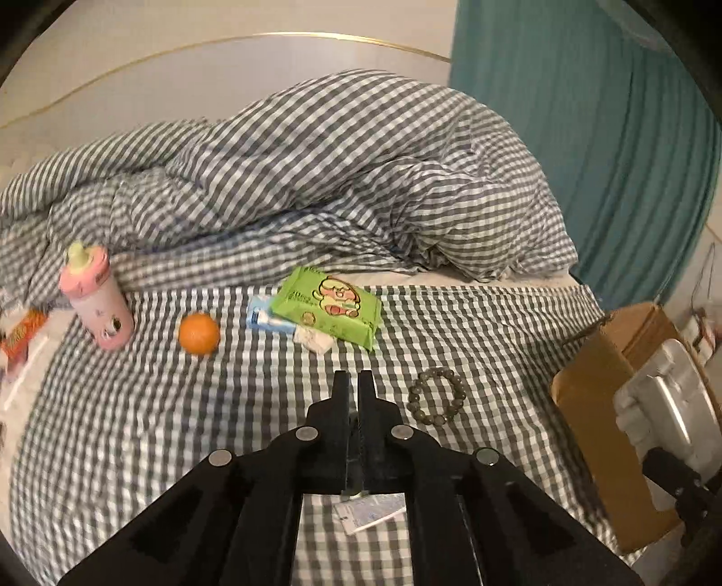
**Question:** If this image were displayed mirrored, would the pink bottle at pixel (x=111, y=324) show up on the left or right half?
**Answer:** Right.

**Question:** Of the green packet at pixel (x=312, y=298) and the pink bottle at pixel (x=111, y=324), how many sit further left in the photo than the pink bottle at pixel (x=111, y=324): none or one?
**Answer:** None.

